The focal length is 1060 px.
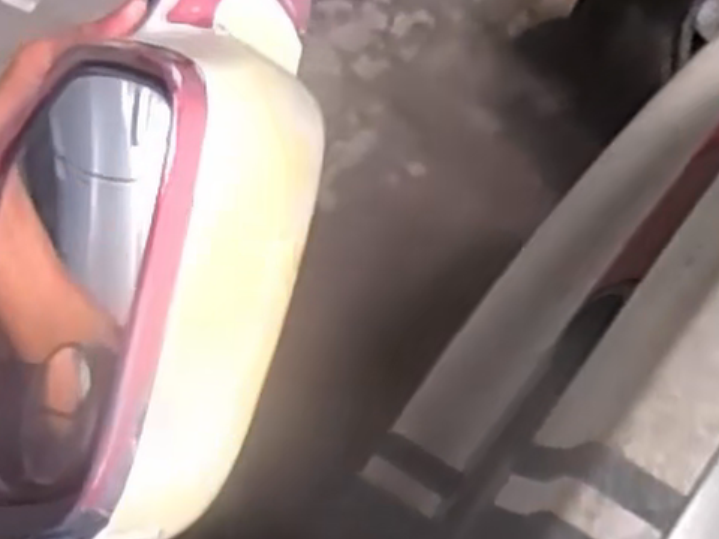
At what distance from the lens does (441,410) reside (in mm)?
968

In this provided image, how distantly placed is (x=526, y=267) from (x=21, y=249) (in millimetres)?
576

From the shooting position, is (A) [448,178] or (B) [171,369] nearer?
(B) [171,369]

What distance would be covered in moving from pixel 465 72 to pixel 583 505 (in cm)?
115.0

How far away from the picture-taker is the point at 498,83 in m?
1.663

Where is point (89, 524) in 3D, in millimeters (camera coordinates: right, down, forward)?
(-91, 86, 354)

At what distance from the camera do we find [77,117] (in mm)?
834

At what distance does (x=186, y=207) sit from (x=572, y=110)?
52.47 inches

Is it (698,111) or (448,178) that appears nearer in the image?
(698,111)

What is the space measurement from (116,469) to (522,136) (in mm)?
1345

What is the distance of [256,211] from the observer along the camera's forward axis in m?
0.401

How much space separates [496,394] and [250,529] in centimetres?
26.3

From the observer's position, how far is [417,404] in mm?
989

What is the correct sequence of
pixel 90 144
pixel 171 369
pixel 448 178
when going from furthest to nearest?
1. pixel 448 178
2. pixel 90 144
3. pixel 171 369

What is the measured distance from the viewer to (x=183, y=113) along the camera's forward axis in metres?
0.376

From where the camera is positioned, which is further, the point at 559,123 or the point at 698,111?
the point at 559,123

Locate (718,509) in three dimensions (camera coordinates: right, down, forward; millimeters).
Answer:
(117, 79, 385)

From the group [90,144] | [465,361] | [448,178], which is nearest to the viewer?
[90,144]

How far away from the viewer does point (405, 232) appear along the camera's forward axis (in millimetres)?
1593

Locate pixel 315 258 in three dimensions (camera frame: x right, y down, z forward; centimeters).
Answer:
(-6.6, -1.7, 155.2)

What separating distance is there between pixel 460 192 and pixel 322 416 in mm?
389

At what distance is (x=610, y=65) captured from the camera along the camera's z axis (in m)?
1.583

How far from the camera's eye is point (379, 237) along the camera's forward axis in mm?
1569
